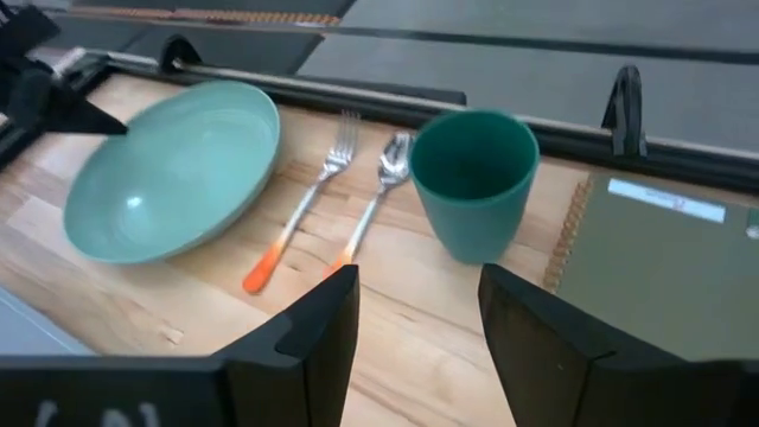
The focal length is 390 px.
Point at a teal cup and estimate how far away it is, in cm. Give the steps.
Location: (476, 153)
Endpoints: (447, 249), (488, 111)
Apparent size = sqrt((488 - 447)**2 + (249 - 111)**2) = 144 px
Real size ~ 10.1 cm
Distance from the camera = focal length * real size / apparent size = 390 * 10.1 / 144 = 27.4 cm
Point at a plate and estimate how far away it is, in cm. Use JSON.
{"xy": [172, 178], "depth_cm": 44.9}
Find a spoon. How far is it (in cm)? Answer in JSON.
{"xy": [394, 159], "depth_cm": 36.6}
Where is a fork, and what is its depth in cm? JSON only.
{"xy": [338, 159], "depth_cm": 40.1}
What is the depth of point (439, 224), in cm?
26.0
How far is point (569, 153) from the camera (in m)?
0.334
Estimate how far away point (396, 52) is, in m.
1.943
